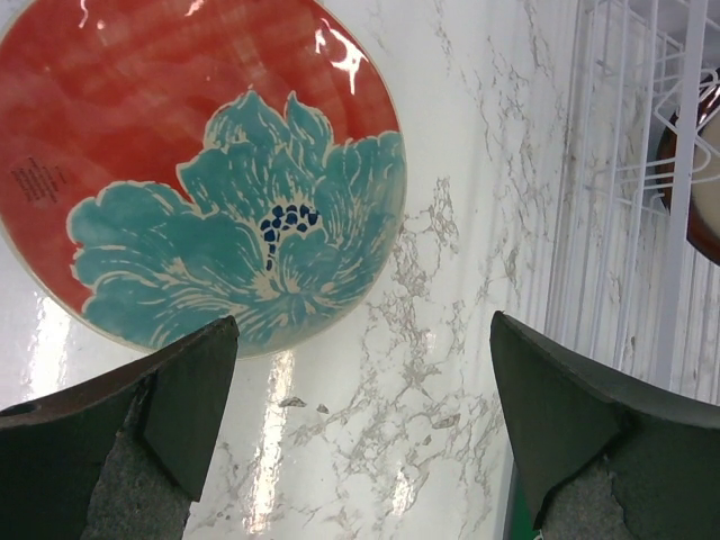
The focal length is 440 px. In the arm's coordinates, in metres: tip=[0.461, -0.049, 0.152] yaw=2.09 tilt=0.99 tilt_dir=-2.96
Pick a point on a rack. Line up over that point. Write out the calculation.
Rack: at (633, 304)
Where the gripper would land: (272, 310)
Error right in the image ≈ 0.378 m
Error up in the image ≈ -0.005 m
Image right, in the arm's axes = (cos(yaw), sin(yaw)) = (cos(2.09), sin(2.09)) = (-0.496, 0.868)
Image up, in the arm's axes = (-sin(yaw), cos(yaw)) = (-0.868, -0.496)
Move = error right × image right + error up × image up = 0.378 × (-0.496, 0.868) + (-0.005) × (-0.868, -0.496) = (-0.183, 0.331) m
Target = tip + move = (0.461, -0.049) + (-0.183, 0.331) = (0.278, 0.282) m
Distance to move = √((-0.183)² + 0.331²) = 0.378 m
Lined up already (within 0.02 m)? 0.378 ≥ 0.02, so no
